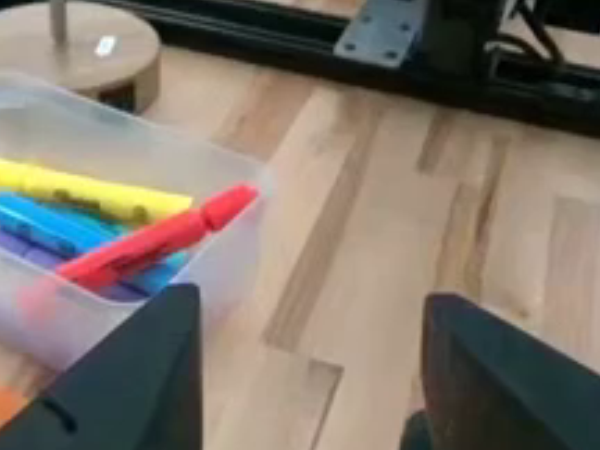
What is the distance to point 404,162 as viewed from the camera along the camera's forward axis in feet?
1.949

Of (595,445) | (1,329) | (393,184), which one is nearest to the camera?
(595,445)

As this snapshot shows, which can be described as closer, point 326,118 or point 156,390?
point 156,390

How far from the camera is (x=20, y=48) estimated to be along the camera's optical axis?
596mm

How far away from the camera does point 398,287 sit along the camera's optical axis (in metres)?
0.491

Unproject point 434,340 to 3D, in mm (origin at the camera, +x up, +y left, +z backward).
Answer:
(-13, -15, -104)

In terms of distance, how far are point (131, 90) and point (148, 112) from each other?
0.026m

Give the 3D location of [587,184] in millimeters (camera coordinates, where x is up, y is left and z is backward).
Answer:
(27, -185, -595)

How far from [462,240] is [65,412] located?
1.553ft

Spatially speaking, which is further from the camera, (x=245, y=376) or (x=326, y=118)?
(x=326, y=118)

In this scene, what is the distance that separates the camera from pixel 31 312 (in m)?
0.393

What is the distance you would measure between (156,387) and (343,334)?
0.381 m

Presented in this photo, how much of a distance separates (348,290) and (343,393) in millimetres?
74

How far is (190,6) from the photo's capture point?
0.725 metres

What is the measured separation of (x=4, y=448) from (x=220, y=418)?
34.5cm

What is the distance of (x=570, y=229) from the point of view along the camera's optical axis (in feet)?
1.812

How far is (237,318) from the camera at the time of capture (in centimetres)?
45.9

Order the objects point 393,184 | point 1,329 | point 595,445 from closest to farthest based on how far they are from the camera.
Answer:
1. point 595,445
2. point 1,329
3. point 393,184

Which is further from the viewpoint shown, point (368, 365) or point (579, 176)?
point (579, 176)

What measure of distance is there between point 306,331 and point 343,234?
0.085 meters

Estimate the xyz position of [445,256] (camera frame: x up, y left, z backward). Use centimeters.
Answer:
(-1.7, -8.1, -51.6)

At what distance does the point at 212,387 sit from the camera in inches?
16.48

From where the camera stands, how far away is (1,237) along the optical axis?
457 mm
